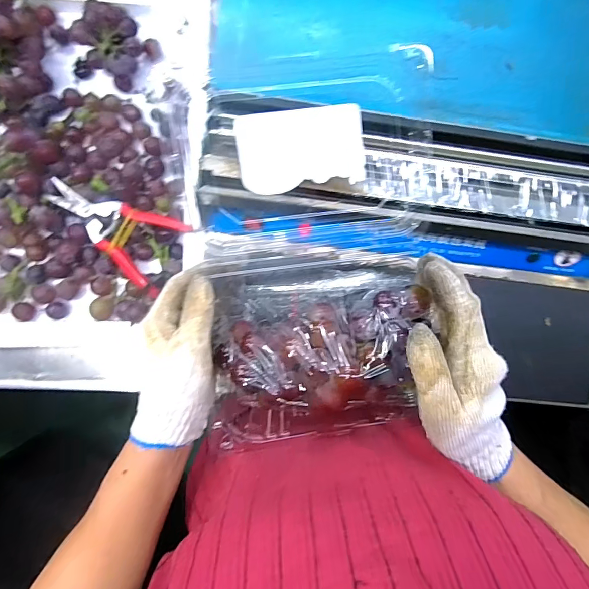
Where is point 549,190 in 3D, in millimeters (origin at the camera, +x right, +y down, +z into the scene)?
(253, -105, 360)

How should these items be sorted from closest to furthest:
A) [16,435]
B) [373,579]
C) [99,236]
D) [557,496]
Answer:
[373,579] < [557,496] < [99,236] < [16,435]

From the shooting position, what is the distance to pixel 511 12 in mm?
357

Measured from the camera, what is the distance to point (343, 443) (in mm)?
329

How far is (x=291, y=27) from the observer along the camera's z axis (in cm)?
34.3

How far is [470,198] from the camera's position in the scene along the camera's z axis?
1.157 feet

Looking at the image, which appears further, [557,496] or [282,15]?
[282,15]

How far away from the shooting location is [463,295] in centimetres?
27.1

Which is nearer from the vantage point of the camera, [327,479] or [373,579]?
[373,579]

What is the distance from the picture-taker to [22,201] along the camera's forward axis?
45.2 centimetres

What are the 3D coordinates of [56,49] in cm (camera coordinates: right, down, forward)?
(-30.8, -32.2, 49.5)

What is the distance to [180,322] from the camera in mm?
316

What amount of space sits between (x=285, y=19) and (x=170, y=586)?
17.12 inches

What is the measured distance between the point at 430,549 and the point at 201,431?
0.613 ft

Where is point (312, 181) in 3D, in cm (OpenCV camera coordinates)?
(1.7, -10.0, 33.0)

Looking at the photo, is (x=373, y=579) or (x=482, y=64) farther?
(x=482, y=64)

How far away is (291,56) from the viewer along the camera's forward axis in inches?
13.52

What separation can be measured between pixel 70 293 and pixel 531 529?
0.482m

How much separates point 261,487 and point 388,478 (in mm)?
85

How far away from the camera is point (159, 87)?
19.41 inches

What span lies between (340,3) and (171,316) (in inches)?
12.93

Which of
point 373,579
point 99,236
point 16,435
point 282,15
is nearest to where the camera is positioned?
point 373,579

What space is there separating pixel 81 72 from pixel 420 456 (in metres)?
0.577
